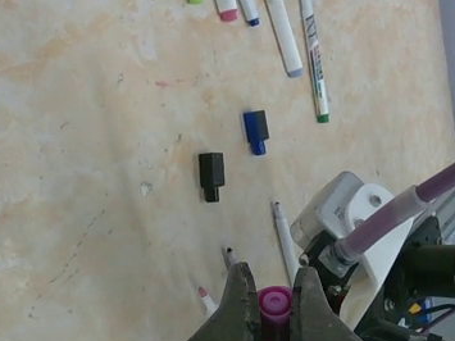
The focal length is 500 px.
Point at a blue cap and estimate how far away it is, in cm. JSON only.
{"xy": [256, 131], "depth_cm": 37.4}
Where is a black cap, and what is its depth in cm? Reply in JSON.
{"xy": [210, 176], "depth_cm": 33.4}
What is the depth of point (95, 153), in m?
0.28
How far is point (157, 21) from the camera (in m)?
0.31
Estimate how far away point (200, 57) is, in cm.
34.2
